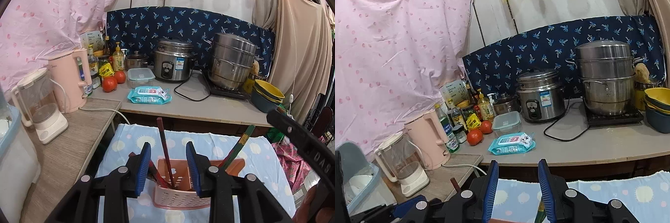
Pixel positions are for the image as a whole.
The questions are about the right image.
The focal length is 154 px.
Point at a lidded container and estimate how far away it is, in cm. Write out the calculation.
Location: (507, 121)
Edge pixels: (492, 127), (521, 120)
Size in the image = sqrt((521 - 492)^2 + (127 - 120)^2) = 30 px
Actual size ≈ 14.6 cm
Depth = focal length * actual size / size in the image = 154 * 14.6 / 30 = 74.9 cm
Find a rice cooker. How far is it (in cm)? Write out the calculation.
Location: (539, 99)
Edge pixels: (519, 100), (562, 91)
Size in the image = sqrt((562 - 519)^2 + (100 - 91)^2) = 44 px
Actual size ≈ 23.0 cm
Depth = focal length * actual size / size in the image = 154 * 23.0 / 44 = 80.5 cm
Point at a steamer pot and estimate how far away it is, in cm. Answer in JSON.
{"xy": [605, 75], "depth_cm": 51.3}
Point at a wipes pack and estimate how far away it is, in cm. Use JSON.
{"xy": [512, 143], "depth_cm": 62.0}
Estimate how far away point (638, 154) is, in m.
0.404
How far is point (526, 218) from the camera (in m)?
0.355
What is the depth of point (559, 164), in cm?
50.7
